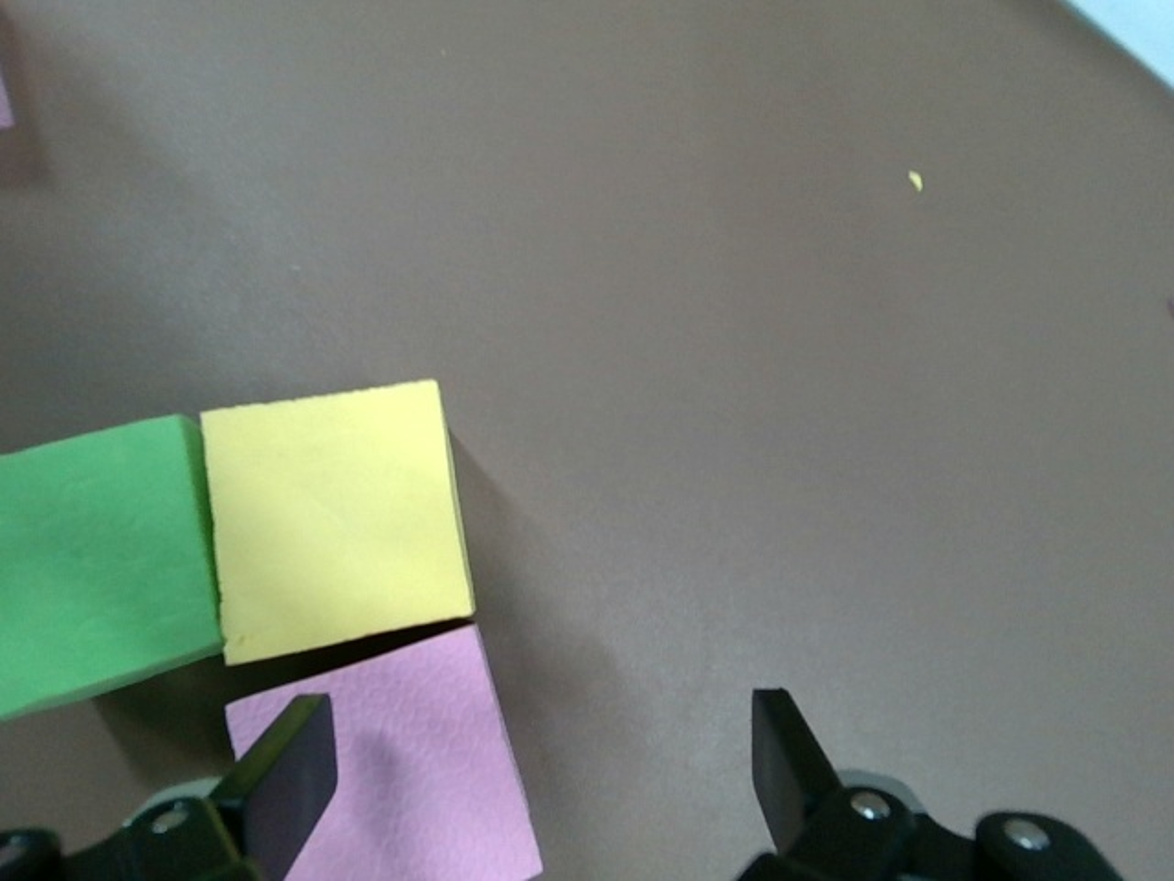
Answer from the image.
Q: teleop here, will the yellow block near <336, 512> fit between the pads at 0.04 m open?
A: no
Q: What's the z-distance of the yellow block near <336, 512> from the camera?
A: roughly 0.179 m
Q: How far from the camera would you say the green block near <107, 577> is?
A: roughly 0.168 m
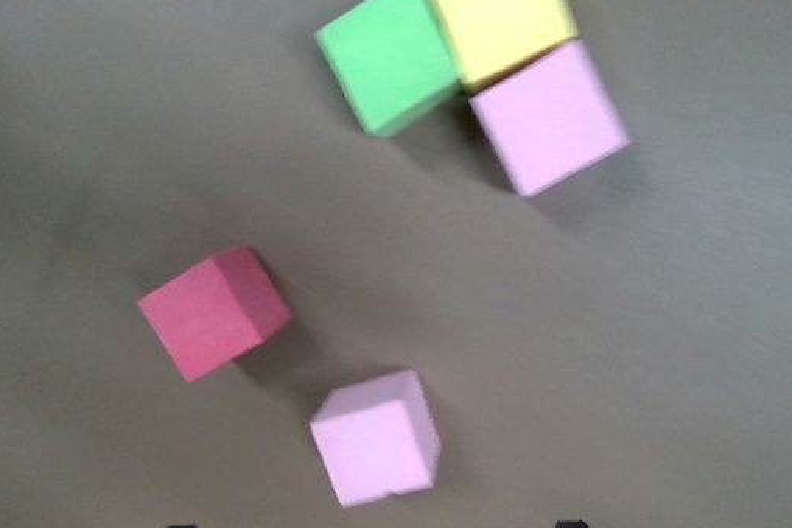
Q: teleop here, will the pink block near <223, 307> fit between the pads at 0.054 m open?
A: no
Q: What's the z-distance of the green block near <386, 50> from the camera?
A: roughly 0.319 m
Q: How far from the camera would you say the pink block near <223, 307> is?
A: roughly 0.358 m
